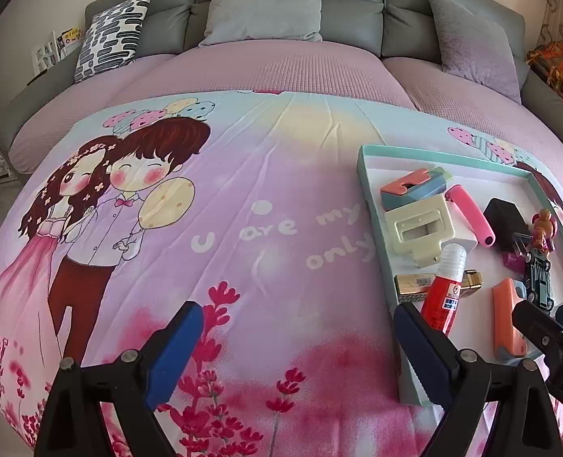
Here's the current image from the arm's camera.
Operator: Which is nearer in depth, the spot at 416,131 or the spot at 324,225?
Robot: The spot at 324,225.
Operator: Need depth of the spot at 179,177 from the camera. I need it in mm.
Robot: About 246 mm.
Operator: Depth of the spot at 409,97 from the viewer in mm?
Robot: About 469 mm.
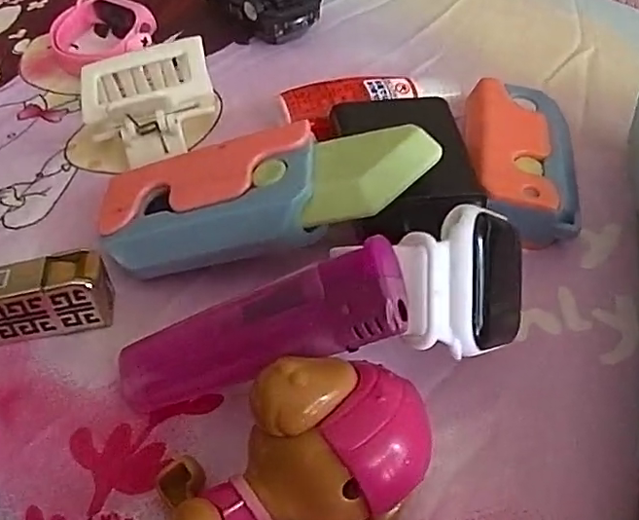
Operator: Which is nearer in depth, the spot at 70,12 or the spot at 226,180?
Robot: The spot at 226,180.
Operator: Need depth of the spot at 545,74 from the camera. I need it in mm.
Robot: About 258 mm.
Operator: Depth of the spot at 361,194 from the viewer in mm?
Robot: About 157 mm.
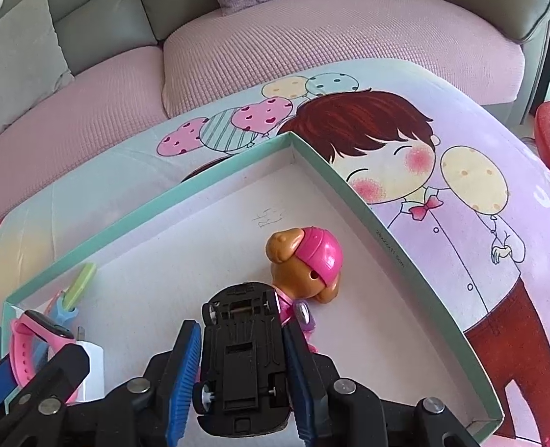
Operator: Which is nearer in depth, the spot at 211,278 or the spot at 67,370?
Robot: The spot at 67,370.
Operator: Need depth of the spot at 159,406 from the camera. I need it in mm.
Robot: About 65 mm.
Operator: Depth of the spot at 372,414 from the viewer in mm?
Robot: About 62 mm.
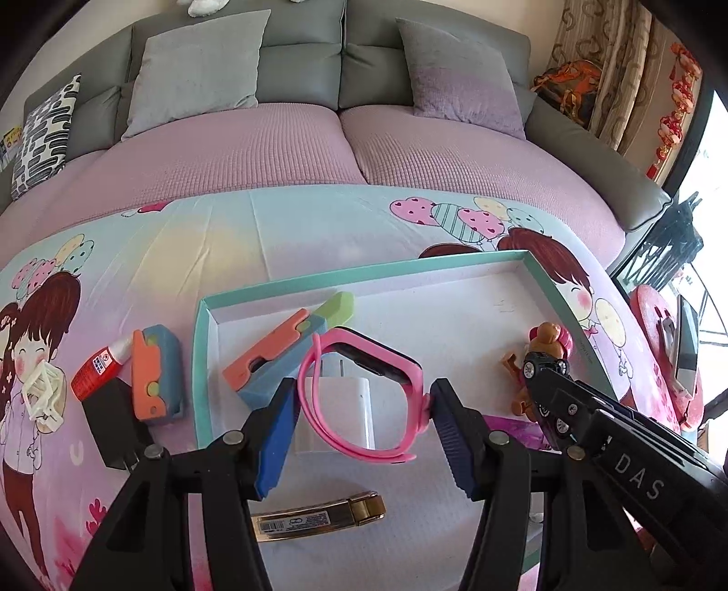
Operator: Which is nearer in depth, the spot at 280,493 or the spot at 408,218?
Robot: The spot at 280,493.
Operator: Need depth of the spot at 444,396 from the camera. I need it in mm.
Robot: About 101 mm.
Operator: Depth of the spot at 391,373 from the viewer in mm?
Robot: About 119 mm.
